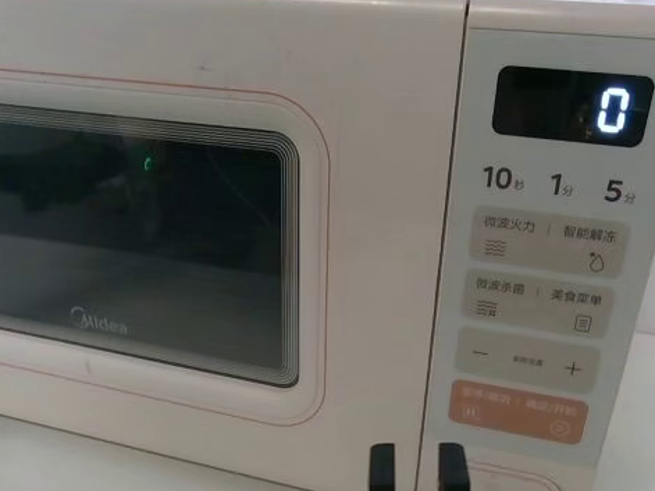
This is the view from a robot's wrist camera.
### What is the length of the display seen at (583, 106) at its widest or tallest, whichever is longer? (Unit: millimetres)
About 52 millimetres.

